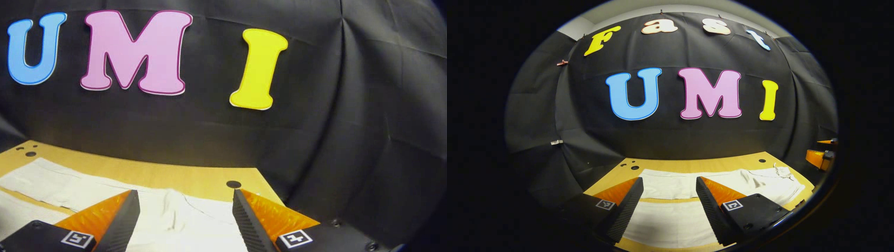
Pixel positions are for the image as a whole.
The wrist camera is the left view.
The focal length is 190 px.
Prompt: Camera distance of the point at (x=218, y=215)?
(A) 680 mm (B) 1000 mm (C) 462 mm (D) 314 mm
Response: (C)

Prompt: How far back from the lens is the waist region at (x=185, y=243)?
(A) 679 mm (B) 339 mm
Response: (B)

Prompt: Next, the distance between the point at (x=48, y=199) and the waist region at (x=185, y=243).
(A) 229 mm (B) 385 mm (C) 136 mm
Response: (B)

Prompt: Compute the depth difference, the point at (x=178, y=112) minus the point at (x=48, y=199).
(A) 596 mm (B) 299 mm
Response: (B)

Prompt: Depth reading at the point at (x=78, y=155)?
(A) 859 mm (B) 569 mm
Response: (B)

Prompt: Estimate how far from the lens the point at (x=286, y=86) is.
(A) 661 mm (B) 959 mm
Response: (A)

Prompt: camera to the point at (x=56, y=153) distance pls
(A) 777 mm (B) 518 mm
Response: (B)

